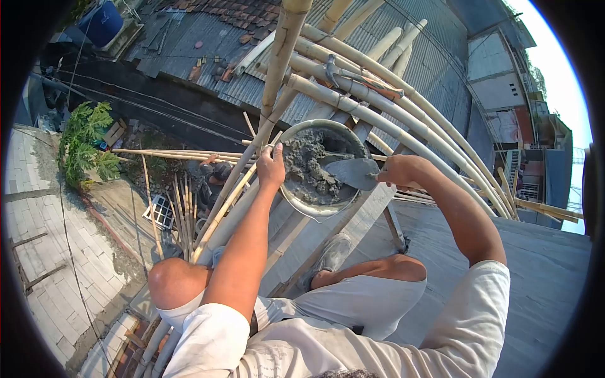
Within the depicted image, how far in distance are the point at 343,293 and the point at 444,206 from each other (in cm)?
27.6

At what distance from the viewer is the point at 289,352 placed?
8.19 inches

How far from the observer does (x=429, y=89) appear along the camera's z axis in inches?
178.50

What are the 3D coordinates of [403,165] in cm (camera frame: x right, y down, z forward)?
(20.0, -5.3, 34.2)

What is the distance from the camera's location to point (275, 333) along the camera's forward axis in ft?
0.947

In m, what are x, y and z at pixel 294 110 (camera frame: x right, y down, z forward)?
(-0.155, -1.658, 3.645)

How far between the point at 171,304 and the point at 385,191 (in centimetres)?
80.4

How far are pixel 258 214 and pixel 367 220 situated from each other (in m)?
0.526

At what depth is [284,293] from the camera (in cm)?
70.6

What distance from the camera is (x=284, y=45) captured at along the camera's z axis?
0.372 meters

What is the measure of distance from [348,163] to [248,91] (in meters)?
3.595

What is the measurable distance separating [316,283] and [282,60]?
0.702 m

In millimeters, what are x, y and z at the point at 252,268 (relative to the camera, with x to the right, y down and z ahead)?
(-83, 127, 300)

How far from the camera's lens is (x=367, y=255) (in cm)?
109.2

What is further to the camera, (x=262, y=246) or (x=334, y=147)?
(x=334, y=147)

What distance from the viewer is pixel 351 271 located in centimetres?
43.2

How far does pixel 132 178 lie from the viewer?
4355 millimetres

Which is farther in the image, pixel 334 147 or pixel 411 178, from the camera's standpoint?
pixel 334 147

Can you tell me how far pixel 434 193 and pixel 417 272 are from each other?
0.514 ft

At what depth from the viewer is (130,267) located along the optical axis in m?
2.015
